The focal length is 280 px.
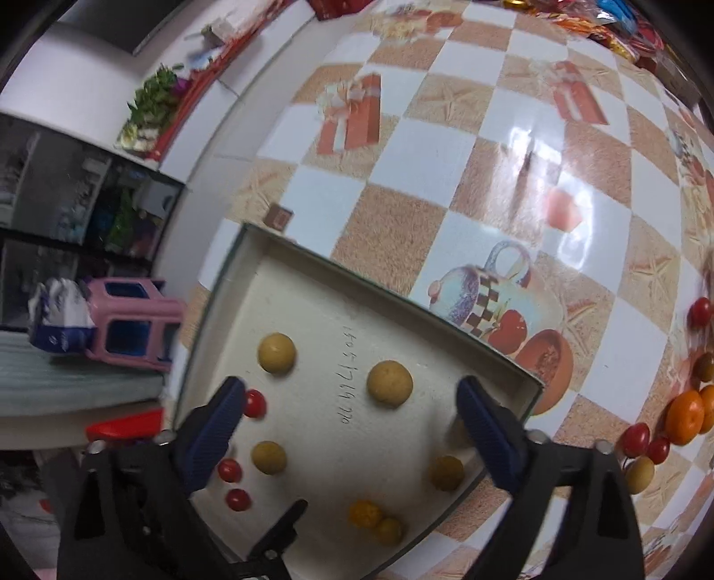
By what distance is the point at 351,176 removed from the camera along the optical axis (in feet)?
0.619

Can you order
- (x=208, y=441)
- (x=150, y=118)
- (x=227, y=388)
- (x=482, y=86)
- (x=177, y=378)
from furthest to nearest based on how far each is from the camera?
1. (x=150, y=118)
2. (x=177, y=378)
3. (x=482, y=86)
4. (x=227, y=388)
5. (x=208, y=441)

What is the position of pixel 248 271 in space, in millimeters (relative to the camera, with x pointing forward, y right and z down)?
(203, -80, -26)

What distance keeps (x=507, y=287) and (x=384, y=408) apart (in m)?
0.104

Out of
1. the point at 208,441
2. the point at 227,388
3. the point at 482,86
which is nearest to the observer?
the point at 208,441

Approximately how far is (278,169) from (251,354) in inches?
6.18

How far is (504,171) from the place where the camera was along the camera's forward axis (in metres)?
0.147

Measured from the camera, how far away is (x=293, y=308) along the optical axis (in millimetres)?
191

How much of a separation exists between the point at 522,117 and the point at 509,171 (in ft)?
0.191

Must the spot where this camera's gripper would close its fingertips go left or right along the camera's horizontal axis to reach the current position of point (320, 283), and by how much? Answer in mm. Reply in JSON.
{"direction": "left", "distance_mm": 21}

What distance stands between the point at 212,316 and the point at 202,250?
1098 mm

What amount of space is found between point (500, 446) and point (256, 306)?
7.37 inches

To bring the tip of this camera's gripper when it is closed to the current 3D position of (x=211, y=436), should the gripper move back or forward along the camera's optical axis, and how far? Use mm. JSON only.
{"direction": "back", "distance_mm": 56}

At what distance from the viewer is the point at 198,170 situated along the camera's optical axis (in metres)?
1.149

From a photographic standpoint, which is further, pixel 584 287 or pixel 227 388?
pixel 584 287

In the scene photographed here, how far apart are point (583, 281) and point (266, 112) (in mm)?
1425

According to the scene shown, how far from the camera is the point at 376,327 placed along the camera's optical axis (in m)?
0.166

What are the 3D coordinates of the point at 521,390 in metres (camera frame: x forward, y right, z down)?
(0.124, 0.094, 0.047)

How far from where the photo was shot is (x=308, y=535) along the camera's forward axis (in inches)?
6.74

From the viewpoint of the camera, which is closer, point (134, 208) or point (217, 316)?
point (217, 316)

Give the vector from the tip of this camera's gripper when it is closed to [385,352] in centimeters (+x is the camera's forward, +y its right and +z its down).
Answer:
(3.4, 2.0, -0.8)

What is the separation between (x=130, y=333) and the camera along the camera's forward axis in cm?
101.1

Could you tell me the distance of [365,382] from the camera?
0.166 metres

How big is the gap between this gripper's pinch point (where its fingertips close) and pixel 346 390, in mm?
45

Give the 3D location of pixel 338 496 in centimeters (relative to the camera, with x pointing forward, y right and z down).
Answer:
(16.5, -0.9, 14.0)

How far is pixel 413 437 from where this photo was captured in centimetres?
15.1

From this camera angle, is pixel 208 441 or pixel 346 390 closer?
pixel 208 441
